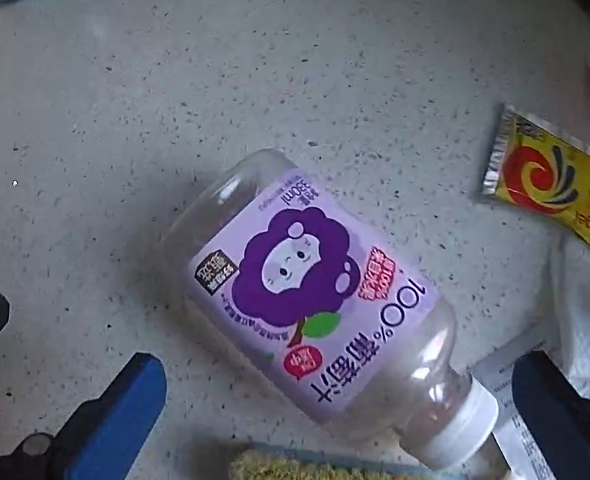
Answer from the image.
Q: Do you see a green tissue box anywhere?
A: no
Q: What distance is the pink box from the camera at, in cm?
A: I can't see the pink box here.
Q: I want to know how far the yellow sachet is from the camera. Use cm.
A: 18.3 centimetres
Q: From where this photo was taken, how far away is the speckled counter located at (202, 86), in cm?
A: 20.8 centimetres
Q: Do you see an empty plastic juice bottle anywhere?
A: yes
